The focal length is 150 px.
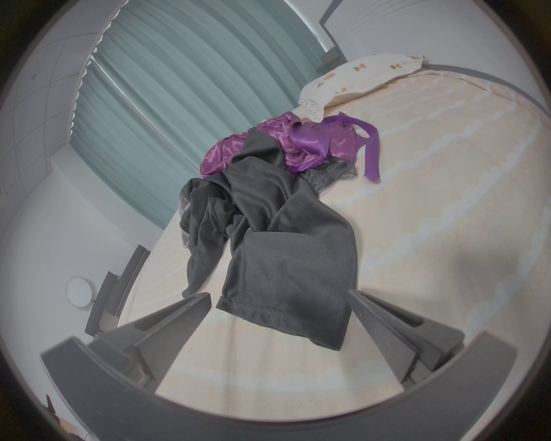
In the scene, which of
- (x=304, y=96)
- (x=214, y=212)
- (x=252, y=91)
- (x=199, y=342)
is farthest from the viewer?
(x=252, y=91)

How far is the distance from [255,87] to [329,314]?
4.975 feet

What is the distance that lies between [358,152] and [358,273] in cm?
17.5

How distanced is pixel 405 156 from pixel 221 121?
4.986ft

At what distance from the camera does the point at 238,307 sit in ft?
0.473

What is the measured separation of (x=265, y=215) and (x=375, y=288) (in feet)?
0.504

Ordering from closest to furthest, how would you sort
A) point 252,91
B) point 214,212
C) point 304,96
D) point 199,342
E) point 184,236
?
point 199,342, point 214,212, point 184,236, point 304,96, point 252,91

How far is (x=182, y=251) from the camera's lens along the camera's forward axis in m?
0.422

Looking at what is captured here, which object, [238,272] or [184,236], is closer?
[238,272]

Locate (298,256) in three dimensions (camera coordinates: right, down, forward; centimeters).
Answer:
(2.0, 3.2, 12.9)

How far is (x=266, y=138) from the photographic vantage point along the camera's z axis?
24.9cm

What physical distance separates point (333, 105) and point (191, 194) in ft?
1.566

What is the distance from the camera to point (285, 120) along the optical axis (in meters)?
0.251

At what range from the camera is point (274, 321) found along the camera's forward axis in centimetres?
11.6

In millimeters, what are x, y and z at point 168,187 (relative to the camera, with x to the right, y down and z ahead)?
(-1430, -446, 1704)

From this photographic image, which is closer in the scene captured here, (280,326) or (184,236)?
(280,326)

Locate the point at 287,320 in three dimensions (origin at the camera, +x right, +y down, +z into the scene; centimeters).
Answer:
(1.0, 8.2, 10.9)

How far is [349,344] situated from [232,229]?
0.706 ft

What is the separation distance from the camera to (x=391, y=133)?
17.2cm

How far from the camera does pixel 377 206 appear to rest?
0.429ft

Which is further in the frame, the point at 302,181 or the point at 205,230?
the point at 205,230

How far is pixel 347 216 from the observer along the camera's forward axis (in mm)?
147

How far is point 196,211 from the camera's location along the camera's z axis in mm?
252
